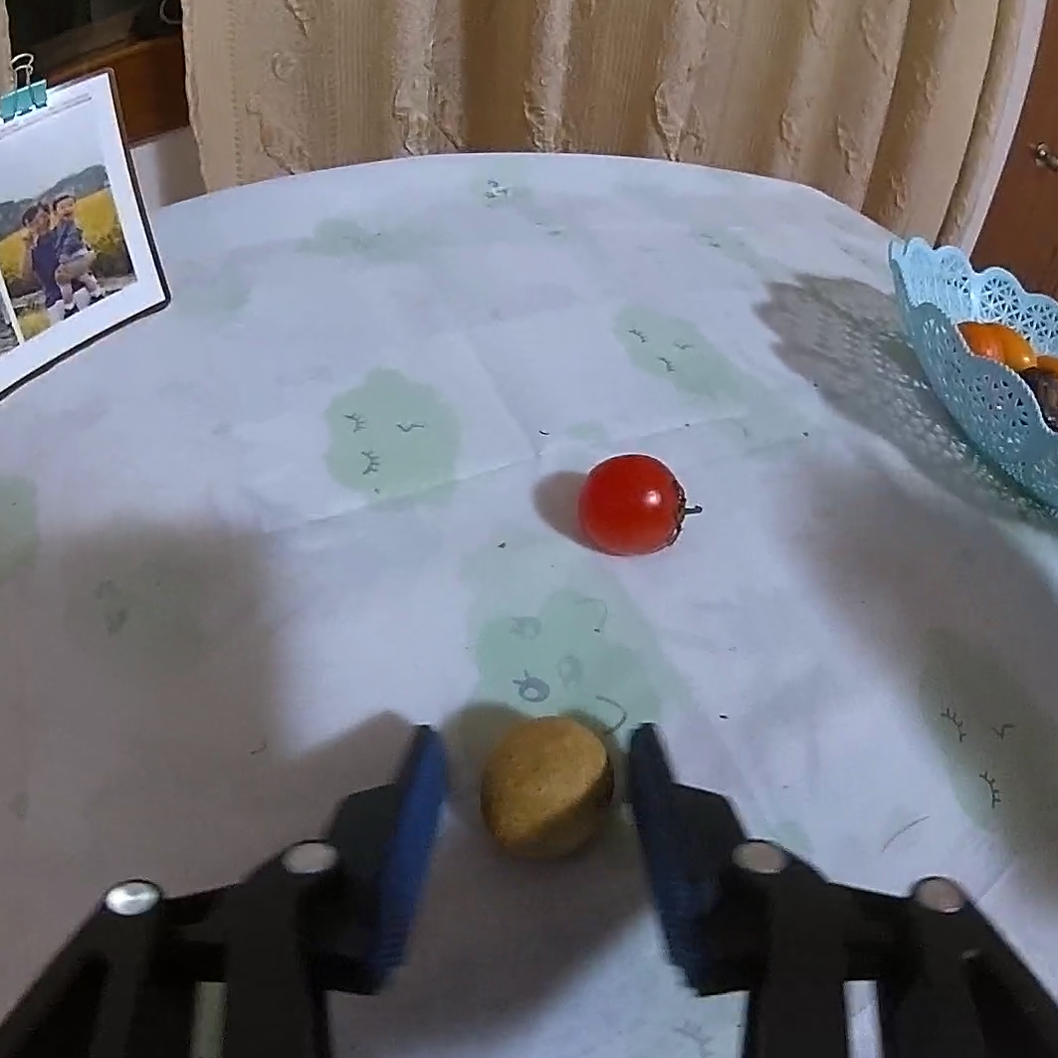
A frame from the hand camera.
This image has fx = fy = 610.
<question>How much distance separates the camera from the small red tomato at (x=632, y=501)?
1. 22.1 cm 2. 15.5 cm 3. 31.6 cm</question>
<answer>2. 15.5 cm</answer>
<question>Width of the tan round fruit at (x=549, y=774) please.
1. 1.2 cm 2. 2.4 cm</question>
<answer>2. 2.4 cm</answer>
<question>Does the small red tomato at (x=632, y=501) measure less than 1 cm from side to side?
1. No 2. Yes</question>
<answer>1. No</answer>
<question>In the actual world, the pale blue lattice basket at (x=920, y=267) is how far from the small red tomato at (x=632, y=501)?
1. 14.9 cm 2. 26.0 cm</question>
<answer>2. 26.0 cm</answer>
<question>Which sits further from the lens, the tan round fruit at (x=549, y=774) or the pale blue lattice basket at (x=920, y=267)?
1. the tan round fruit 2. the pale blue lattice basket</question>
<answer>2. the pale blue lattice basket</answer>
